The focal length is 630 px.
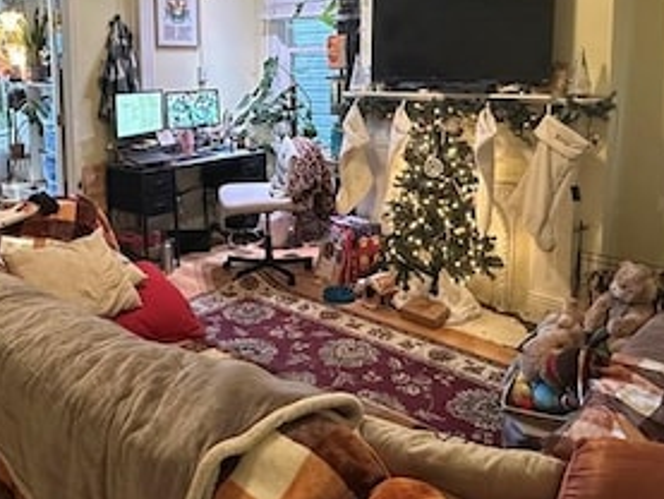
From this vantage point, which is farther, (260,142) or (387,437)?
(260,142)

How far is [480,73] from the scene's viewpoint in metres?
3.40

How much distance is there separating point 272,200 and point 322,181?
1.25 feet

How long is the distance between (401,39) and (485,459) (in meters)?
2.87

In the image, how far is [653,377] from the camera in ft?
6.75

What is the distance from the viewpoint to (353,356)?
3.16m

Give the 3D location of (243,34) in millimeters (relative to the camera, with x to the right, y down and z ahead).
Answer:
(-768, -1849, 5061)

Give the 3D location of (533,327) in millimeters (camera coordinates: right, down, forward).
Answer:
(1018, 355, 3575)

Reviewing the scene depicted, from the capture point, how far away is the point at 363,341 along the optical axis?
3.31m

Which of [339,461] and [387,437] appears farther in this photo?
[387,437]

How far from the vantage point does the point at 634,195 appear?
3552 millimetres

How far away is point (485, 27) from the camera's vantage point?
333 cm

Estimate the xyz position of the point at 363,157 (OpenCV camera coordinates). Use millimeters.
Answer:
(178, -626, 4046)

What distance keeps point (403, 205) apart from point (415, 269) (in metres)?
0.38

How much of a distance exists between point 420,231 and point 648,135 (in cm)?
128

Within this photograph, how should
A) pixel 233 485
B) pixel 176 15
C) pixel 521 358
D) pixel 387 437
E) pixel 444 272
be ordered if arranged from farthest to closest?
pixel 176 15
pixel 444 272
pixel 521 358
pixel 387 437
pixel 233 485

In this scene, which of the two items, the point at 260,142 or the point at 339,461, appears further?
the point at 260,142

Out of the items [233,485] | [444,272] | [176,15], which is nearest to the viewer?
[233,485]

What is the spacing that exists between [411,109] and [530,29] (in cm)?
82

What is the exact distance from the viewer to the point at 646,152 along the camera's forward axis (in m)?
3.48

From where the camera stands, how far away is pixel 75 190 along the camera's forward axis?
426 centimetres

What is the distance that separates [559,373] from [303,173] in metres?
2.26

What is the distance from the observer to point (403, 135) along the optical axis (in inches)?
148
